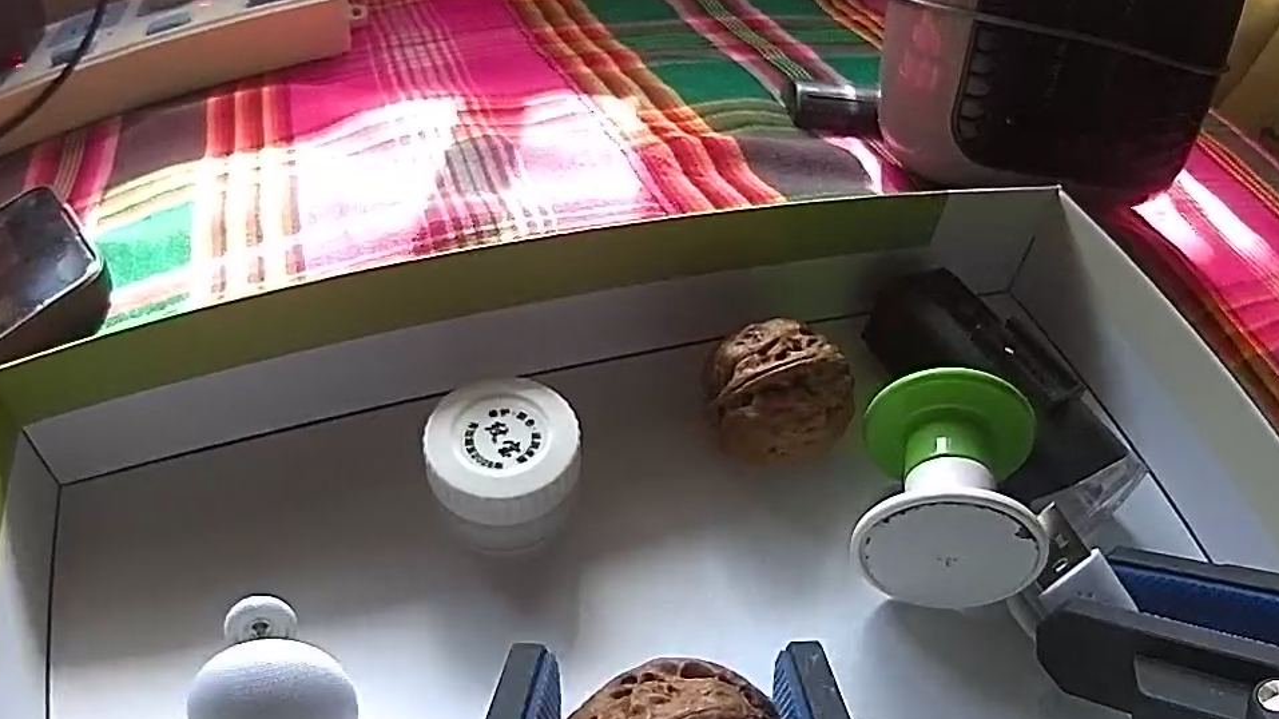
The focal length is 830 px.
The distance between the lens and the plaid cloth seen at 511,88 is twenty-six centimetres.
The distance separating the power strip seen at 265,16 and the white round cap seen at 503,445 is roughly twenty-two centimetres.
